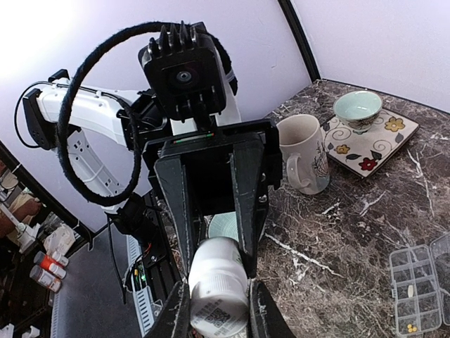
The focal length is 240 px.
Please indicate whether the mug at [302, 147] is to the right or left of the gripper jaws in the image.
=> right
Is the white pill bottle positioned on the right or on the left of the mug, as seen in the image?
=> left
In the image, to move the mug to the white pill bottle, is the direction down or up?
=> down
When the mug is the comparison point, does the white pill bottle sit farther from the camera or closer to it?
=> closer
